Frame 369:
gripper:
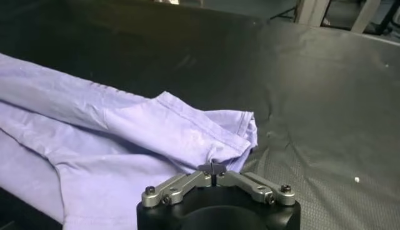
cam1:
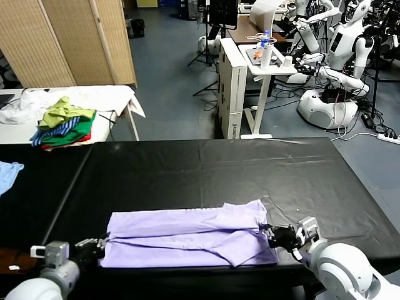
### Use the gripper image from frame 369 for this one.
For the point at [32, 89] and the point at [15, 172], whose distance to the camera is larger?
the point at [32, 89]

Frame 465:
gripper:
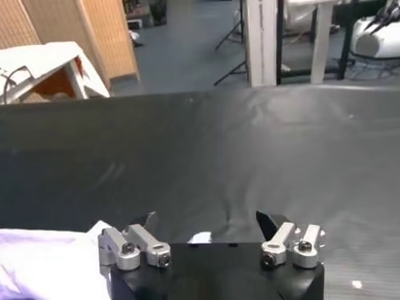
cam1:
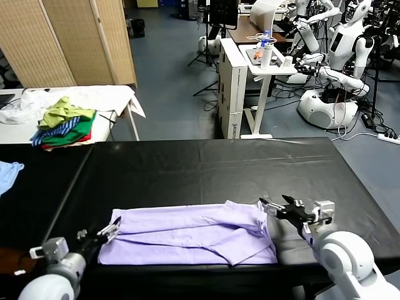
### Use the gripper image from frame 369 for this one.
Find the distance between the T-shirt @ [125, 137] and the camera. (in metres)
0.269 m

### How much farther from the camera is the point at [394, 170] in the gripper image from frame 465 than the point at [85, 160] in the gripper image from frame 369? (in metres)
0.074 m

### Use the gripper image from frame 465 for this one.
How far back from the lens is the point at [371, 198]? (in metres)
0.304 m

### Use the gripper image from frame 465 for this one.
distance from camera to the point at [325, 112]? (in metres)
0.446 m

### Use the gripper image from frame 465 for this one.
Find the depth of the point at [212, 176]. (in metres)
0.368 m

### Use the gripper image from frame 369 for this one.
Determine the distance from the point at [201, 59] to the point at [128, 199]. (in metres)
0.294 m

